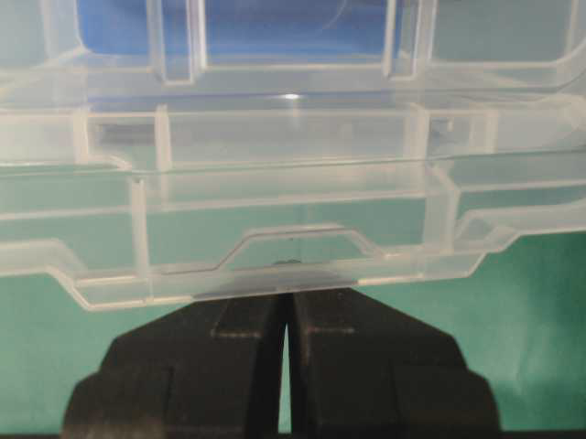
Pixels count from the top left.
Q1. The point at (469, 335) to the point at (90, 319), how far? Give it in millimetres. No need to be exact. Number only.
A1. 233

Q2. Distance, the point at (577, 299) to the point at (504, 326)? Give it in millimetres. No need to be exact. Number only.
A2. 49

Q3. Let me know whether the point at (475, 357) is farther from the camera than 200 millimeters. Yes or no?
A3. yes

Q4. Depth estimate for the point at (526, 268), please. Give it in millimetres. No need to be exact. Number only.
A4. 369

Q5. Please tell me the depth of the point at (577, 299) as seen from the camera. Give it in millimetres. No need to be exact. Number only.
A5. 380

